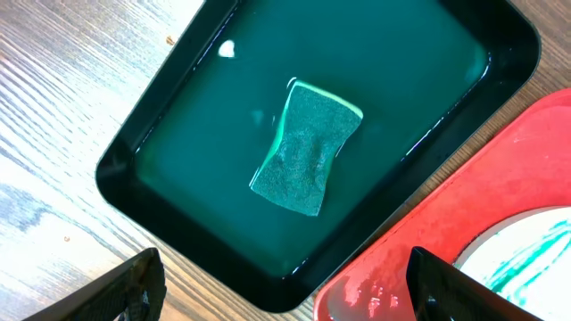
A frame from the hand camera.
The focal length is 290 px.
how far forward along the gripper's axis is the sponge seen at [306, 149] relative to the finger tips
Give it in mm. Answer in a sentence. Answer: The forward distance from the fingertips along the approach axis to the sponge seen at [306, 149] is 123 millimetres.
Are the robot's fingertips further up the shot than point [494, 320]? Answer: Yes.
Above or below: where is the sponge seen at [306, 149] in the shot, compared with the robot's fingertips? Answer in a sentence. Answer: In the shot, the sponge seen at [306, 149] is above the robot's fingertips.
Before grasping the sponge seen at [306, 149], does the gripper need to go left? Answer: No.
